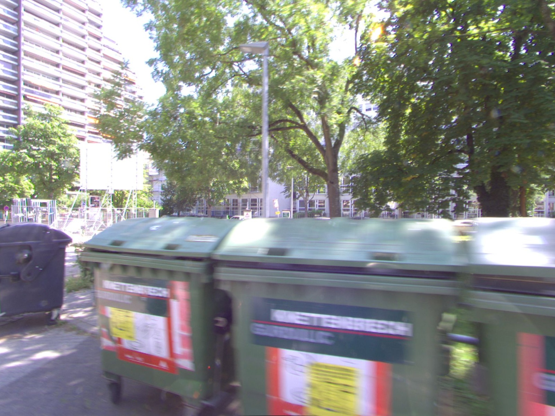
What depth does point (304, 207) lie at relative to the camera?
58722 mm

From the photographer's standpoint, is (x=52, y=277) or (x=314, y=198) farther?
(x=314, y=198)

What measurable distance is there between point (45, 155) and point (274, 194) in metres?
32.5

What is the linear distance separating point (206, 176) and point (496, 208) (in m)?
12.6

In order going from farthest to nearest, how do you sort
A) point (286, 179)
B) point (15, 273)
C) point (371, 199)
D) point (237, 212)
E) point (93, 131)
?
point (237, 212) → point (286, 179) → point (371, 199) → point (93, 131) → point (15, 273)

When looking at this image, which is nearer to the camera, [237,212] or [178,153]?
[178,153]

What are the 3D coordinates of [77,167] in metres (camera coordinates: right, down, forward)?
(-18.16, -3.49, 31.00)

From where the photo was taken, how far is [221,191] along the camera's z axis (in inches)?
1918

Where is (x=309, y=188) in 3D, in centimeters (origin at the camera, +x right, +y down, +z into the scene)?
(447, -254, 4669)

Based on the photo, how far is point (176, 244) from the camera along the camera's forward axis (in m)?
2.37

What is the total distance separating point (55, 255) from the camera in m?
4.80

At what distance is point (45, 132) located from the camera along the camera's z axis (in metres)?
30.8

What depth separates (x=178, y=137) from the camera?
35.3 ft

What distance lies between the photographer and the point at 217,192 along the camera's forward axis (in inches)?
1872

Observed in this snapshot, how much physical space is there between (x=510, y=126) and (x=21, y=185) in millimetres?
58835

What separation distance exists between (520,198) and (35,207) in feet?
110

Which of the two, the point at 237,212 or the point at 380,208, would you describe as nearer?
the point at 380,208

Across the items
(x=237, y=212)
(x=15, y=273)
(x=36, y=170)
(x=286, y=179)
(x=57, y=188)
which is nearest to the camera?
(x=15, y=273)

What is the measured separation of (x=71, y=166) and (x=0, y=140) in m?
50.8

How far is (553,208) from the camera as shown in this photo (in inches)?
2351

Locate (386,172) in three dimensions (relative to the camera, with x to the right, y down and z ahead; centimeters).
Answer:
(505, -158, 1572)

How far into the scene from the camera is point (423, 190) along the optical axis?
1463cm

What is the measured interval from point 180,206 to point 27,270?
157 feet
